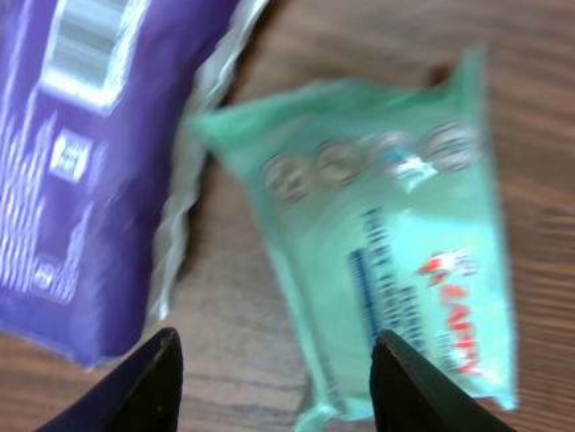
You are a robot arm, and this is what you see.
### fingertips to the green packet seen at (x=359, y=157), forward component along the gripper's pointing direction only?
approximately 4.0 cm

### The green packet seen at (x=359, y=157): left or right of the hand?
right

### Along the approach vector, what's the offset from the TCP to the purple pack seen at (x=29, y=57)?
approximately 2.9 cm

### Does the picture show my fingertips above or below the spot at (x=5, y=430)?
above

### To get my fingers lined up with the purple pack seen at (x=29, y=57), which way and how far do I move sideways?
left 5.5 cm

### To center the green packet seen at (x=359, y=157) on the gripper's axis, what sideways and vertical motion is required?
right 2.3 cm; up 3.2 cm

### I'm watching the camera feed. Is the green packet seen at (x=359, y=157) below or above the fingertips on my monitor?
above

